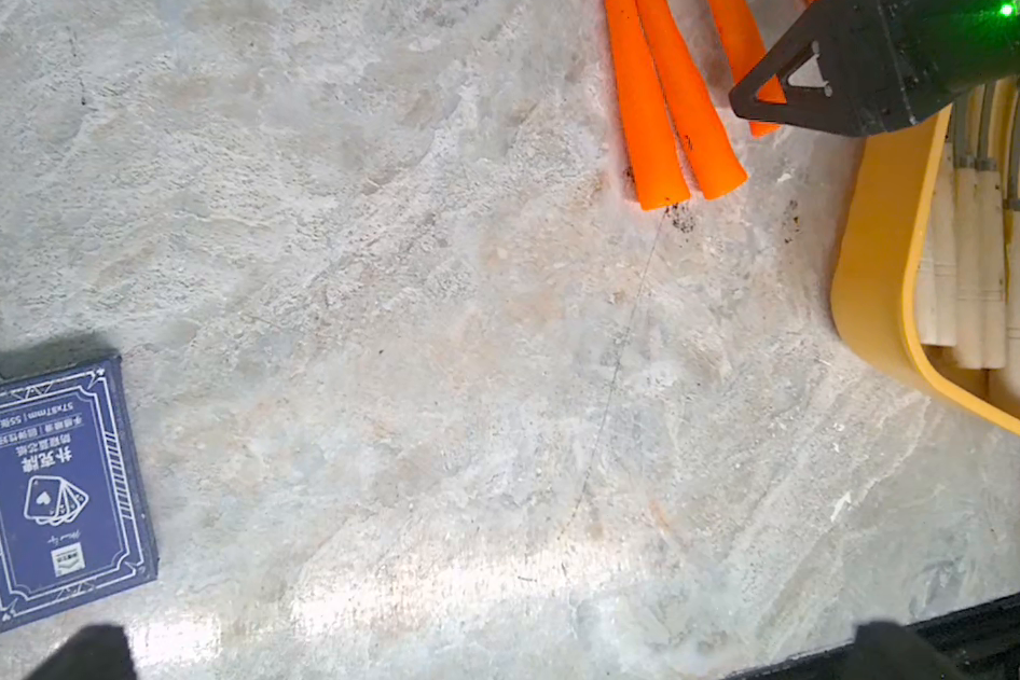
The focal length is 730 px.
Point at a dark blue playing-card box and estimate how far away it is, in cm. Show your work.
Location: (43, 438)
Endpoints: (31, 379), (82, 602)
Size in the image = √((82 - 31)² + (602 - 379)²) = 229 px
True size ≈ 8.9 cm
Depth = focal length · true size / size in the image = 730 · 8.9 / 229 = 28.4 cm
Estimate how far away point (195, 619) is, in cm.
33.3
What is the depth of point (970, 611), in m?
0.53
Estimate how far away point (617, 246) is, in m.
0.42
